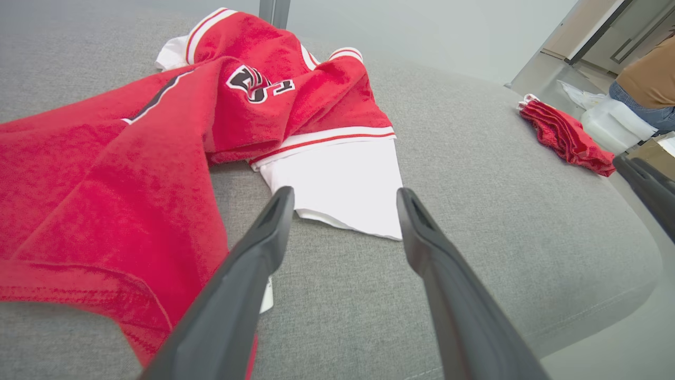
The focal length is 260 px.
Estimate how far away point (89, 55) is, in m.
0.242
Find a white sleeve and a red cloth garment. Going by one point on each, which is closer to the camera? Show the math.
White sleeve: pixel (343, 176), depth ≈ 23.7 cm
Red cloth garment: pixel (561, 135), depth ≈ 42.4 cm
Depths: 23.7 < 42.4
Answer: white sleeve
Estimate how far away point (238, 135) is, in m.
0.188
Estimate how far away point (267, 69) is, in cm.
26.2
